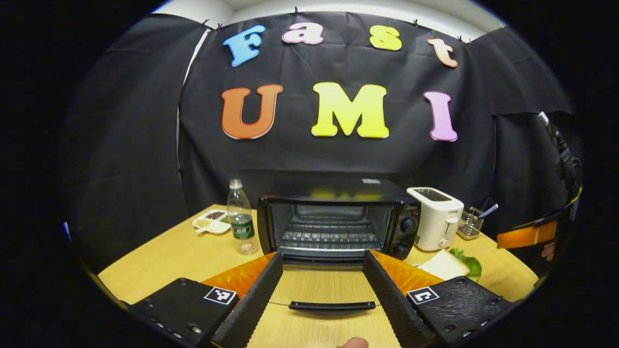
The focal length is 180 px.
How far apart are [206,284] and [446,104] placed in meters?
1.05

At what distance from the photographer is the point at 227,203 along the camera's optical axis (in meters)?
0.41

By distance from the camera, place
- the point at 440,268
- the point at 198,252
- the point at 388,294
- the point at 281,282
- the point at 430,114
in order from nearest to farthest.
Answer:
the point at 388,294 < the point at 440,268 < the point at 281,282 < the point at 198,252 < the point at 430,114

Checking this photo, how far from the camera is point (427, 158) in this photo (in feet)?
2.29

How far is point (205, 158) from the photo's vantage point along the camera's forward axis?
0.83m

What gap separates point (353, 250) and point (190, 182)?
0.93 m

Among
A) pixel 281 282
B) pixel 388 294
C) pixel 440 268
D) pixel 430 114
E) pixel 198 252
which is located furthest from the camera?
pixel 430 114

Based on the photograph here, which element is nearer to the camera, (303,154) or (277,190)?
(277,190)

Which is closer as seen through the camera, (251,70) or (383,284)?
(383,284)

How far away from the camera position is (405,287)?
7.1cm

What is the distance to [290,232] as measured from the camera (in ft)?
1.53

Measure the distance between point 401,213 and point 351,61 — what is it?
0.83m

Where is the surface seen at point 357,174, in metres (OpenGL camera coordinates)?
(0.212, -0.004, -0.760)

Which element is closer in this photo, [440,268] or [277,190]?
[440,268]

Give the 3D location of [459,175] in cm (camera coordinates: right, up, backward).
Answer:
(77.9, -0.2, -68.4)

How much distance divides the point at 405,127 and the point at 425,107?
17.3 cm

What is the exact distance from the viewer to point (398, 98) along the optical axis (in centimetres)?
68.4

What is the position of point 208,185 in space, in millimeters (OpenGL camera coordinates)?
(-554, -67, -862)

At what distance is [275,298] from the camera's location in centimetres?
27.3

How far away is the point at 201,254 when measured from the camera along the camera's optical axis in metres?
0.39

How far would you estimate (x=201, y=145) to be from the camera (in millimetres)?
814

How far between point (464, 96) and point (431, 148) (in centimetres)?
44.5

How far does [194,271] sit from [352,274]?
39.6cm
